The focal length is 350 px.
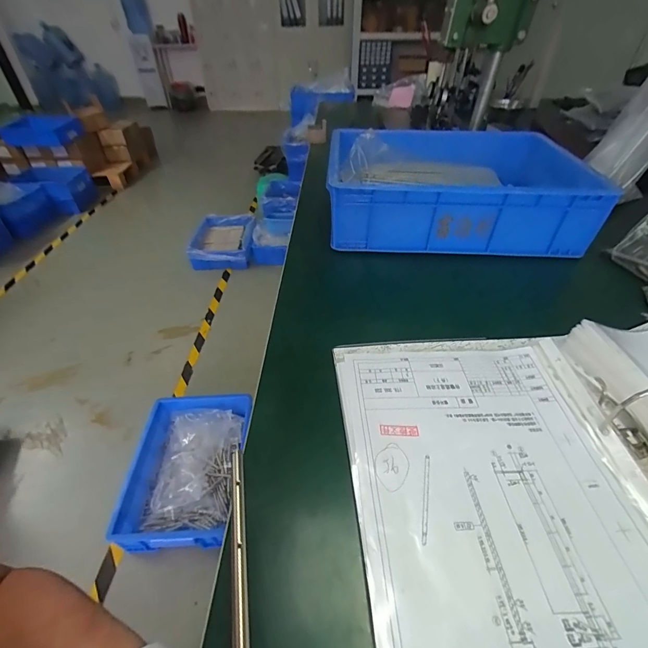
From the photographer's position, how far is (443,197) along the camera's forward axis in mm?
497

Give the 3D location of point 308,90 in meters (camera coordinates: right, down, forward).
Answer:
(-0.084, -1.230, 1.861)

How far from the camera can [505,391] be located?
360 mm

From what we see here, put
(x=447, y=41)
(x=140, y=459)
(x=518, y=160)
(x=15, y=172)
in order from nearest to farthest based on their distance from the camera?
(x=518, y=160) < (x=447, y=41) < (x=140, y=459) < (x=15, y=172)

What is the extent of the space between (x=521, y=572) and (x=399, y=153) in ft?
2.213

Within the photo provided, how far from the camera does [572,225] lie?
51.2 centimetres

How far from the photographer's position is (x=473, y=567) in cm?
24.7

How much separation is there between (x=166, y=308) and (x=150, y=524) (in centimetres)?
113.6

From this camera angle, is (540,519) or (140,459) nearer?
(540,519)

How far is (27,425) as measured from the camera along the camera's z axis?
105.1 cm

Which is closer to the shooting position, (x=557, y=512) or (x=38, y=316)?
(x=557, y=512)

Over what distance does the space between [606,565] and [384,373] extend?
218 mm

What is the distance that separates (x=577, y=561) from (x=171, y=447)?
3.349 ft

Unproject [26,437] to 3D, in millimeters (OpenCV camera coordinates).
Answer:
(-873, 334, 1037)

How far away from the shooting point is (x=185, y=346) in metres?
1.344

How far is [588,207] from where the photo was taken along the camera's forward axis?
0.492 meters

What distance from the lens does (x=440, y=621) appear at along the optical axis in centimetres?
22.4

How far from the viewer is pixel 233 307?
1.562 m

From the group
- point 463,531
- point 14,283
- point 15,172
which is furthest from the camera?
point 15,172

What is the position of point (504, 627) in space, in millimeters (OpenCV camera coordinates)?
(114, 192, 223)

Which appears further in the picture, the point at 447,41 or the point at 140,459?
the point at 140,459

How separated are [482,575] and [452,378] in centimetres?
17.4

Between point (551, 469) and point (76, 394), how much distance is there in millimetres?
1325
